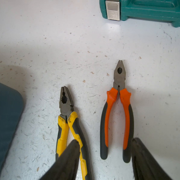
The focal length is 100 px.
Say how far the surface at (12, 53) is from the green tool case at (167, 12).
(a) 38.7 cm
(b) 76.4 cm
a
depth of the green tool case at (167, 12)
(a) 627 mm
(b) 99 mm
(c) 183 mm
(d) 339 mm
c
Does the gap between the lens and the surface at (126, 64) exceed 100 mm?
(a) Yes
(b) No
a
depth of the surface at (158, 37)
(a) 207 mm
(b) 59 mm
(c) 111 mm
a
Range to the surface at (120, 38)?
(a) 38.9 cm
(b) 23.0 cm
b
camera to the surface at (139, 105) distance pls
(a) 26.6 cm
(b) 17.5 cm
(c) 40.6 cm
b
